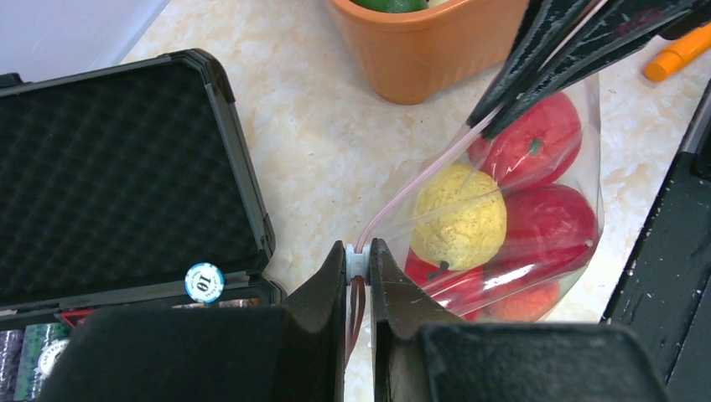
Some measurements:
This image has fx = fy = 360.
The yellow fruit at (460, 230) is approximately 6.1 centimeters in width.
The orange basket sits 32.8 centimeters from the camera.
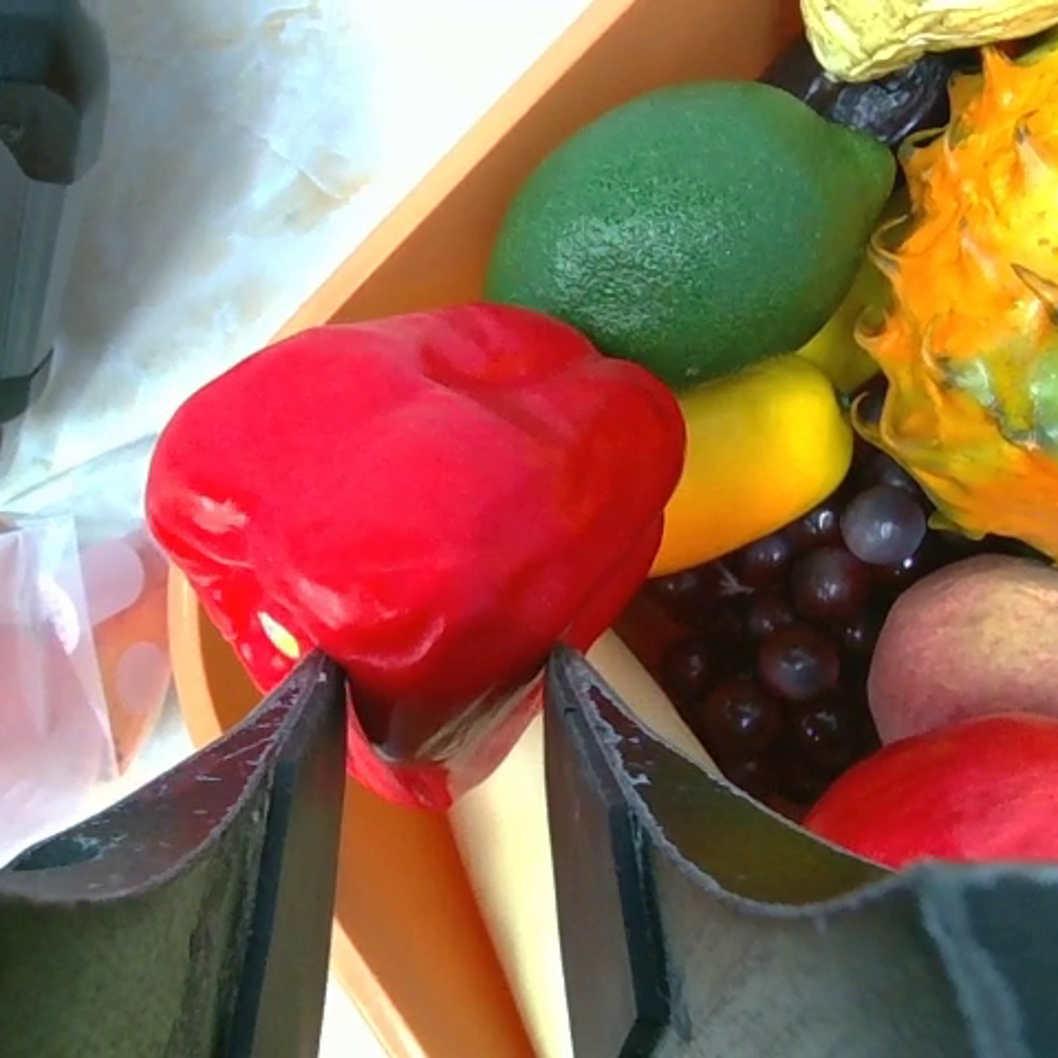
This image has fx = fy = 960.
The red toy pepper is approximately 7.1 centimeters in width.
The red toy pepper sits 13.2 centimeters from the camera.
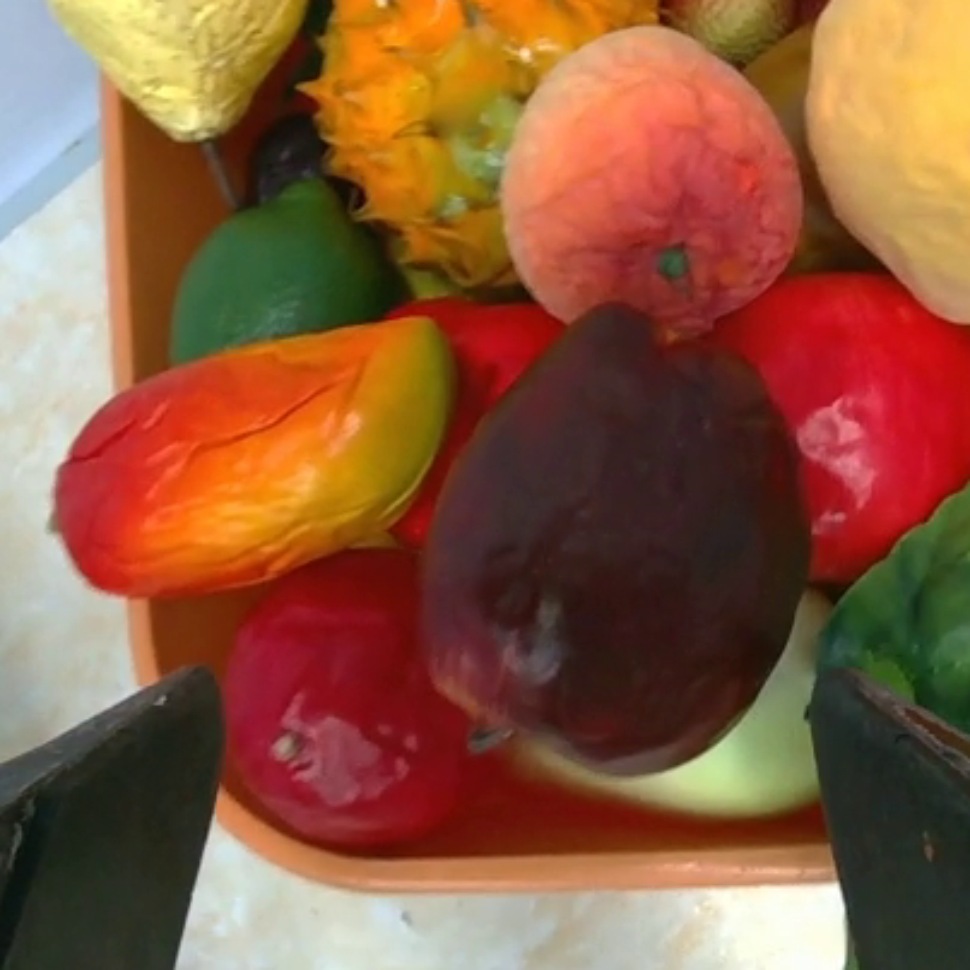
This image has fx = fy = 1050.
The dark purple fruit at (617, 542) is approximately 6.7 centimeters in width.
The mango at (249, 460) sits 22.5 centimeters from the camera.
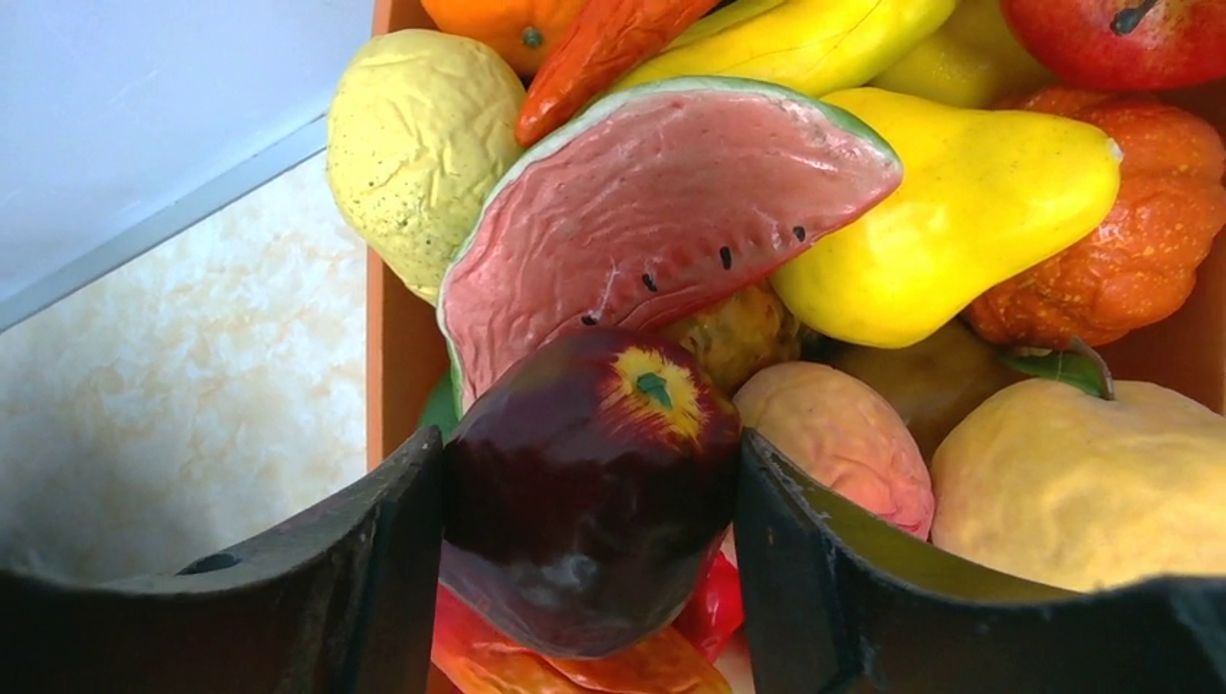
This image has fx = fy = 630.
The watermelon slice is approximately 6.0 centimeters in width.
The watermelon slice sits 15.5 centimeters from the camera.
